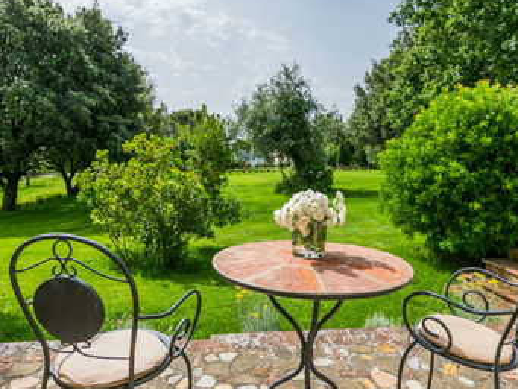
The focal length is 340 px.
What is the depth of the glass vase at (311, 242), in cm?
216.8
